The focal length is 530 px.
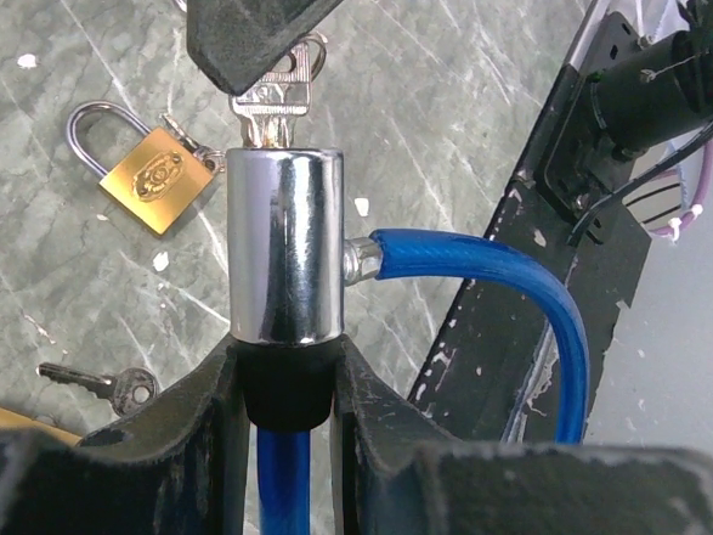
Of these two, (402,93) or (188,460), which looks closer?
(188,460)

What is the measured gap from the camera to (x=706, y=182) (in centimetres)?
45.0

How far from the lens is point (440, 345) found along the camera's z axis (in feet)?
0.918

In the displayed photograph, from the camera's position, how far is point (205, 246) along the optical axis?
0.733 ft

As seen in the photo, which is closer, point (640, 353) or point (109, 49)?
point (109, 49)

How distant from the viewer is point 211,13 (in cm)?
9.4

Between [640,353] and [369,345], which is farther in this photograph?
[640,353]

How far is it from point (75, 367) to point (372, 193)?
16.3cm

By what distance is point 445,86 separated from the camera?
0.324 meters

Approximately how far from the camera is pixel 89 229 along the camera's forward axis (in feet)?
0.654

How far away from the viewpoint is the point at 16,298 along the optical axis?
0.181m

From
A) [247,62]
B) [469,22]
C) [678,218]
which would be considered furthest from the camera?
[678,218]

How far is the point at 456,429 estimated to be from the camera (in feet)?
0.896

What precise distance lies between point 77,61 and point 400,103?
0.168 meters

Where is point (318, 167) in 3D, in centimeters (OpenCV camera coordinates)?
(-0.8, -2.0, 10.7)

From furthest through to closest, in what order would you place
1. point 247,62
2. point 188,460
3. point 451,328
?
1. point 451,328
2. point 247,62
3. point 188,460

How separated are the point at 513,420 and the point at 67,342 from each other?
0.227m

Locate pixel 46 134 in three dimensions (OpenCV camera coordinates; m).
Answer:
(-0.122, -0.053, 0.198)

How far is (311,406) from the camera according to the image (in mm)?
113

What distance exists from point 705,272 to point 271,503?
1.420 ft

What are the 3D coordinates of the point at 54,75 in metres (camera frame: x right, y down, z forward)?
(-0.123, -0.078, 0.204)

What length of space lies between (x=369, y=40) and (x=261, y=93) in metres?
0.211

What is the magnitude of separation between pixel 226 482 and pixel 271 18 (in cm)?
8.6
